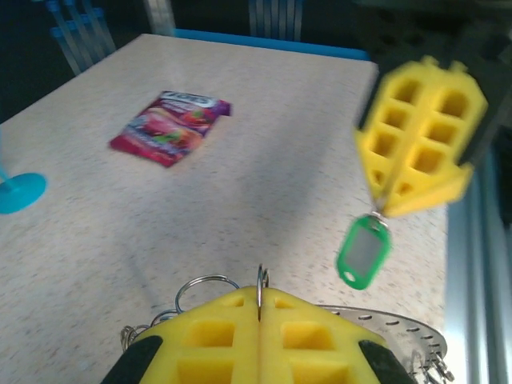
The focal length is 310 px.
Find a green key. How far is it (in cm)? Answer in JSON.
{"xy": [364, 252], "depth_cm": 14.8}
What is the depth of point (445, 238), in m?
0.332
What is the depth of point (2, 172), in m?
0.394
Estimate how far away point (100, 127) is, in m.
0.511
